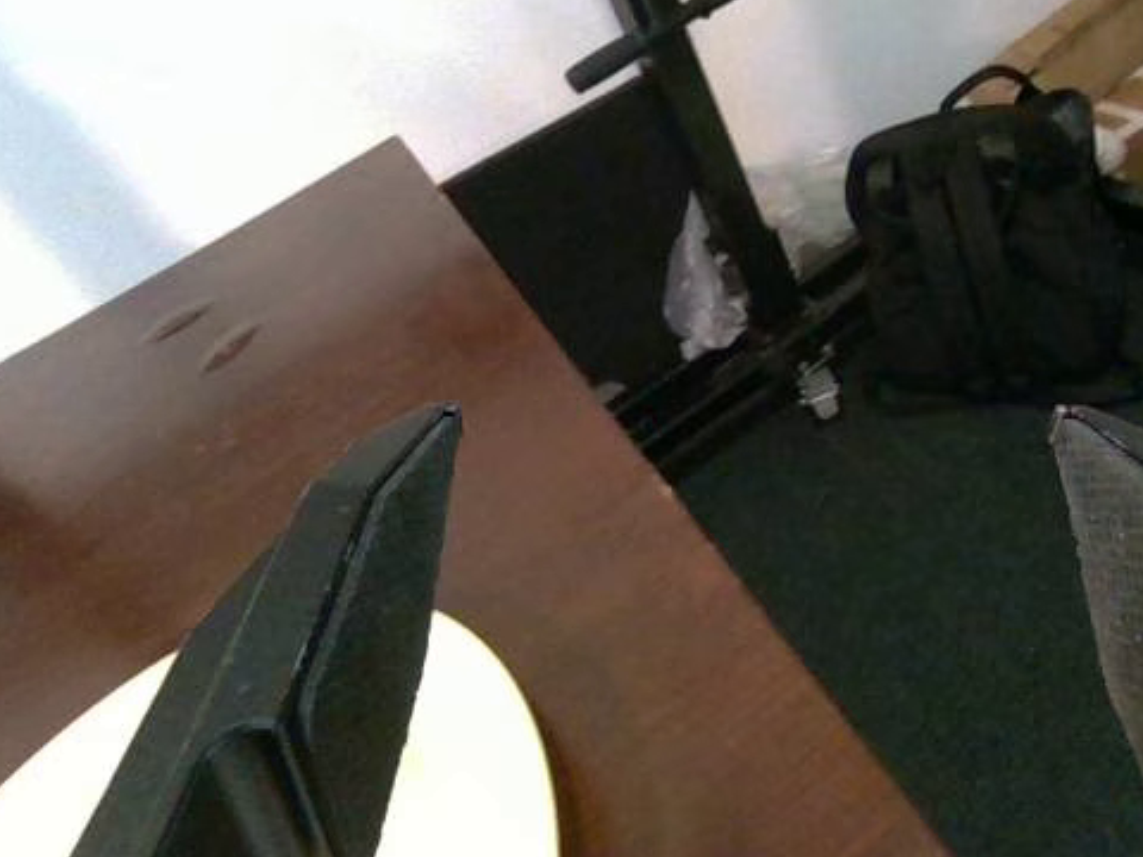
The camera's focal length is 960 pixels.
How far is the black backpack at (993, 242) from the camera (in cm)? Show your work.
True size ≈ 26.0 cm
Edges: (867, 261), (1112, 226)
Apparent size = √((1112 − 867)² + (261 − 226)²) = 247 px
Distance from the camera = focal length × true size ÷ apparent size = 960 × 26.0 ÷ 247 = 101.1 cm
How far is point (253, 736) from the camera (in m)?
0.065
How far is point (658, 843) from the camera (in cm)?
18.2
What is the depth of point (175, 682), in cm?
7.0
